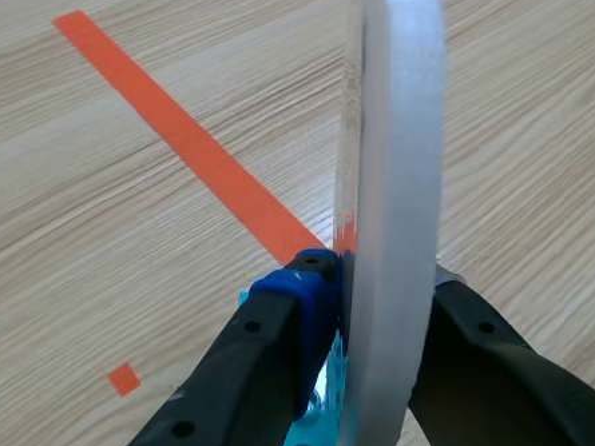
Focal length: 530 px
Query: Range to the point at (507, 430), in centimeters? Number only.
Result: 8.2
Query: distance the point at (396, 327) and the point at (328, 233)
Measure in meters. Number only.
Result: 0.152
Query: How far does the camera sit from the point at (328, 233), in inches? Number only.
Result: 8.8
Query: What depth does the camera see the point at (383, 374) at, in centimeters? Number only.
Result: 7.6
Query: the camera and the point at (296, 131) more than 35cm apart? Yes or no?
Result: no
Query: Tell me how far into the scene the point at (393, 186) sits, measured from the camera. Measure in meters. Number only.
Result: 0.068
